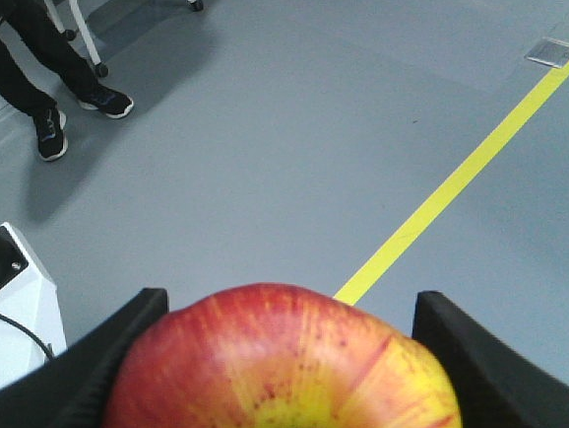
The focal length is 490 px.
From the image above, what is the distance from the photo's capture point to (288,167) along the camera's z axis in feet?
5.082

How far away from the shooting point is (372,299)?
1.189 meters

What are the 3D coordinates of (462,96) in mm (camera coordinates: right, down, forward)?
(555, -369, 1504)

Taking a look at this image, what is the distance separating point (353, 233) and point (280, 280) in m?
0.240

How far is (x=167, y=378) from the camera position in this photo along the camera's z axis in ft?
0.282

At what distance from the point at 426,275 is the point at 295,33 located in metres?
1.253

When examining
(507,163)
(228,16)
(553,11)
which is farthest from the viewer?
(228,16)

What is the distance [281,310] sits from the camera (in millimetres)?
93

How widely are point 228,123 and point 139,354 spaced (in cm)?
173.0

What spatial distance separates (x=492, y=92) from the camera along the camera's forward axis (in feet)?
4.840

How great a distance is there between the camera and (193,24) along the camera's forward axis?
7.535 ft

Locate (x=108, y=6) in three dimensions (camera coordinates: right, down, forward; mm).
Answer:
(-975, -1154, 2705)

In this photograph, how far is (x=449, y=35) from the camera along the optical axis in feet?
5.587

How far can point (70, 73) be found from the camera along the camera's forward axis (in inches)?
75.04

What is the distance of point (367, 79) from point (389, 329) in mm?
1689

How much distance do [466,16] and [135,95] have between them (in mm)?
1351

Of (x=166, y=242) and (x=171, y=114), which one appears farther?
(x=171, y=114)

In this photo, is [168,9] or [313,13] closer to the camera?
[313,13]

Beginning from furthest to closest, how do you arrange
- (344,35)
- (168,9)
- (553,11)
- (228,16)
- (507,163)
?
1. (168,9)
2. (228,16)
3. (344,35)
4. (553,11)
5. (507,163)

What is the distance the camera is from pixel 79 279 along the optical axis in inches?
60.11

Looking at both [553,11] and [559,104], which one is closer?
[559,104]

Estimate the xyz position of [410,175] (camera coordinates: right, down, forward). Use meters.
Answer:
(0.358, -0.112, 1.379)

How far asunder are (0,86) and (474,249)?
1726 millimetres
